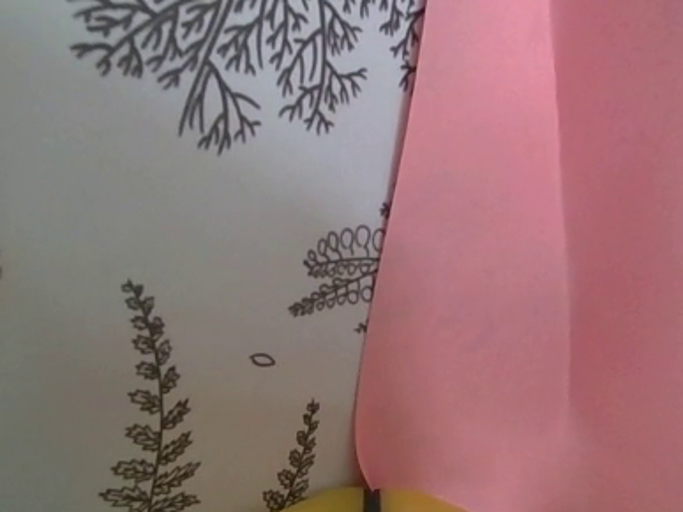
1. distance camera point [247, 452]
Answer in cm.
8.2
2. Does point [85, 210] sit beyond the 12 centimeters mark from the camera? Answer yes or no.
no
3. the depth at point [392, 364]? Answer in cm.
9.1
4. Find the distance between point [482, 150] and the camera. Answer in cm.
9.1
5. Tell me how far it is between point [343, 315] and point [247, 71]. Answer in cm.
3.1
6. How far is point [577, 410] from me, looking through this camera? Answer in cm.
10.9
